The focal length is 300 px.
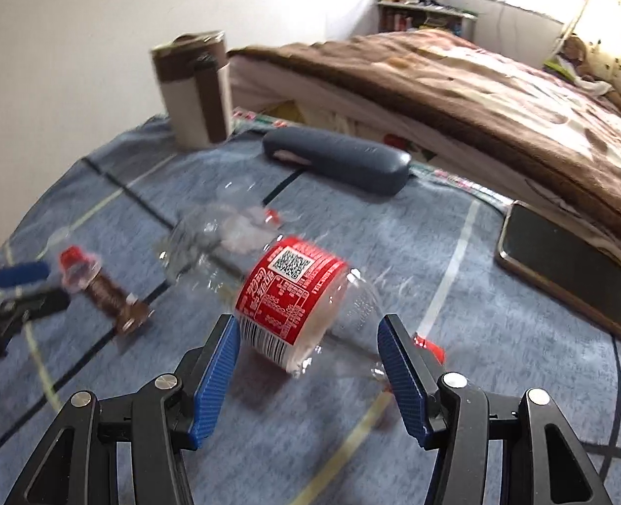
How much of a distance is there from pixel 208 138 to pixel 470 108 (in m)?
0.50

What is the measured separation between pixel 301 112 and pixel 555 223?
585 millimetres

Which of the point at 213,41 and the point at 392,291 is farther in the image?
the point at 213,41

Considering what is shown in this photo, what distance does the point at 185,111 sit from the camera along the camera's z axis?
282 millimetres

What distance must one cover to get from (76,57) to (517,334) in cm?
134.0

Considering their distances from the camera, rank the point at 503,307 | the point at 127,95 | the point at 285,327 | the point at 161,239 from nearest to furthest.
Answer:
the point at 285,327 < the point at 503,307 < the point at 161,239 < the point at 127,95

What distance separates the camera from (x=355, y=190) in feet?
0.83

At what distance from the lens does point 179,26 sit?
3.038 feet

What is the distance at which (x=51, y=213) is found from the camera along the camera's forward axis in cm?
26.1

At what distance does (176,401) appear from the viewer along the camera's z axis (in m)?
0.07

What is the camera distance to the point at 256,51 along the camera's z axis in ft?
1.99

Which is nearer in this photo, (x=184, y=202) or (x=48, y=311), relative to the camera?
(x=48, y=311)

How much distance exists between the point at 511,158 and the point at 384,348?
48.3cm

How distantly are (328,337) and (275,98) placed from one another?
0.63m

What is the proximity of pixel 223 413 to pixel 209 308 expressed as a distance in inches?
2.72

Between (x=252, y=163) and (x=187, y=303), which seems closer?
(x=187, y=303)

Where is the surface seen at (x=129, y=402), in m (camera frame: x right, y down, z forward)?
(-0.052, 0.044, 0.068)

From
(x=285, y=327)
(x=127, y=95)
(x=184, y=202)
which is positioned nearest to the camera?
(x=285, y=327)

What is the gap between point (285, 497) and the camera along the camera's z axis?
0.11 metres

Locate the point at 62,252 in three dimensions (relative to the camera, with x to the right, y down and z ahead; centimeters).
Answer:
(-18.8, 0.1, 17.5)

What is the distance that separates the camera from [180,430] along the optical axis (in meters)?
0.06

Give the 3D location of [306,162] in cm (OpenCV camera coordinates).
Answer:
(-0.3, -8.3, 27.3)

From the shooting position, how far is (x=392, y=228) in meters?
0.22
